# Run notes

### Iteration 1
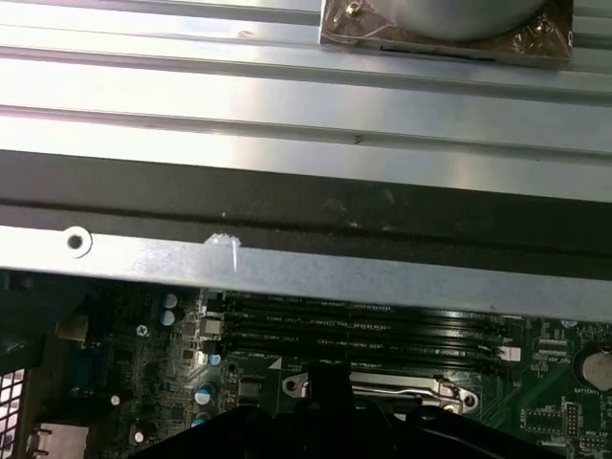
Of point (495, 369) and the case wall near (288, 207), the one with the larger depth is point (495, 369).
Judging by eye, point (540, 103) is ten inches from the camera.
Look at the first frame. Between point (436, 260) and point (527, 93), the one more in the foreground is point (436, 260).

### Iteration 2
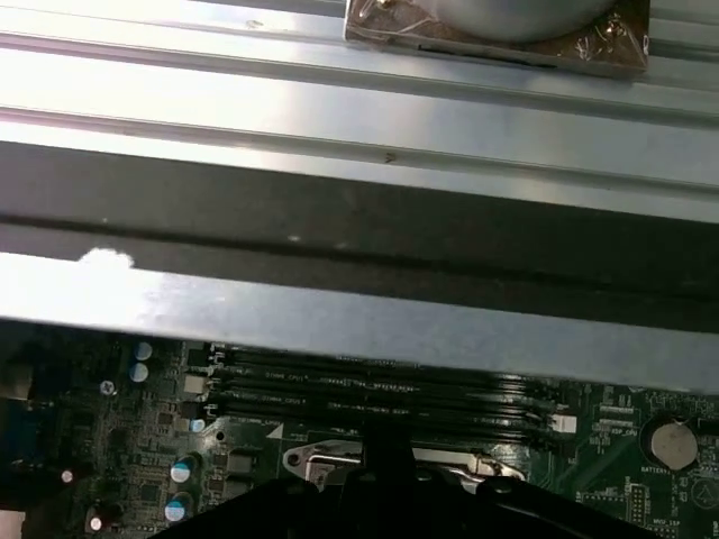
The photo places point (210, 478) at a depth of seven inches.
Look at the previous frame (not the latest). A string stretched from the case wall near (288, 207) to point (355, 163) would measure seven inches.
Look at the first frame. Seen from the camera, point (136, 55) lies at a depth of ten inches.
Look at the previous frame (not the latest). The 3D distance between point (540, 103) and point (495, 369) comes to seven inches.
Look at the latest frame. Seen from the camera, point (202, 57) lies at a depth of nine inches.
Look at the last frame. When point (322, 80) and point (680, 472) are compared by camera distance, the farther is point (322, 80).
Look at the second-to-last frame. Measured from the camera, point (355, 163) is nine inches away.
